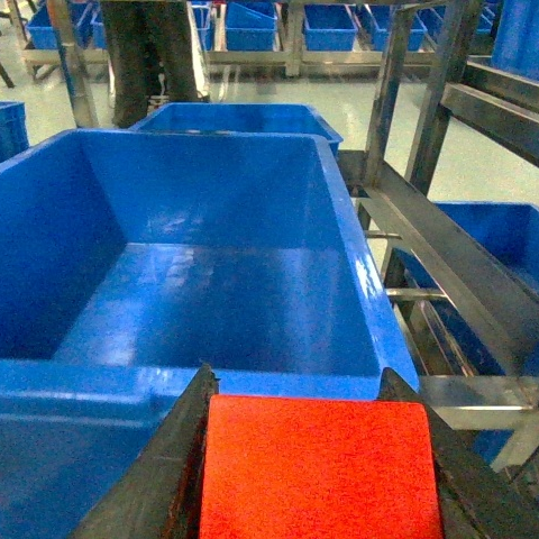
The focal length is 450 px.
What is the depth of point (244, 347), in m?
0.49
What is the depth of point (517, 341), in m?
0.51
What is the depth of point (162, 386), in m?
0.19
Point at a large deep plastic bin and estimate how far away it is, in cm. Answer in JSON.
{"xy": [64, 289], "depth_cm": 55.8}
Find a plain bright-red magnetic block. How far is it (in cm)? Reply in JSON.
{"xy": [299, 468], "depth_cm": 6.6}
